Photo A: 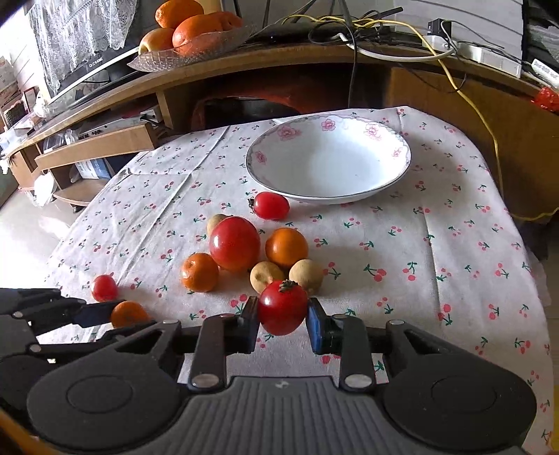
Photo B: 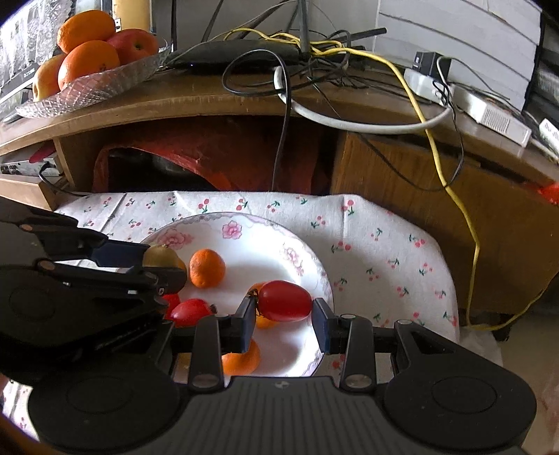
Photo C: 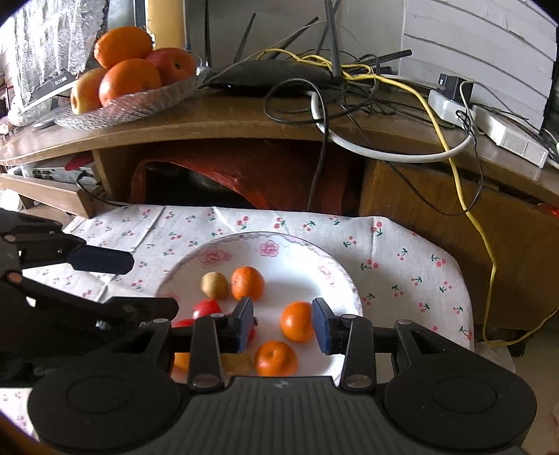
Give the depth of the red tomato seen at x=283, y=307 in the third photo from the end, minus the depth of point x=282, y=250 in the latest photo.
-13.3 centimetres.
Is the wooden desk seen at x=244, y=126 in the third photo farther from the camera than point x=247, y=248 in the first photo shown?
Yes.
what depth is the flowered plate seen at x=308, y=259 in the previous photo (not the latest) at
20.9 centimetres.
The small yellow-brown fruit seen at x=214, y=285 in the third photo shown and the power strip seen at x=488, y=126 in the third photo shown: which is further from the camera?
The power strip.
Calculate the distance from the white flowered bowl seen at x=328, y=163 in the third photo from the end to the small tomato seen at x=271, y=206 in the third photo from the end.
10.6 centimetres.
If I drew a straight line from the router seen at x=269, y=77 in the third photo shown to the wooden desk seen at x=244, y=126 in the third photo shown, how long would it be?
14.3 centimetres.
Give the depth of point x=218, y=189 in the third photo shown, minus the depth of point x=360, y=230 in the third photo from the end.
17.5 centimetres.
